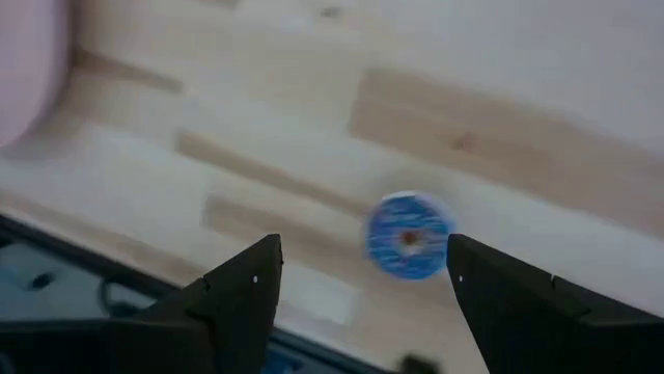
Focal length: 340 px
(1) For this image, determine the depth of the small blue donut at pixel (410, 238).
Solution: 6.9 in.
(2) distance the spot at pixel (87, 157) and the small blue donut at pixel (410, 238)
Solution: 8.4 in.
(3) From this vantage point, how far off is the spot at pixel (385, 50)?
Solution: 6.5 in.
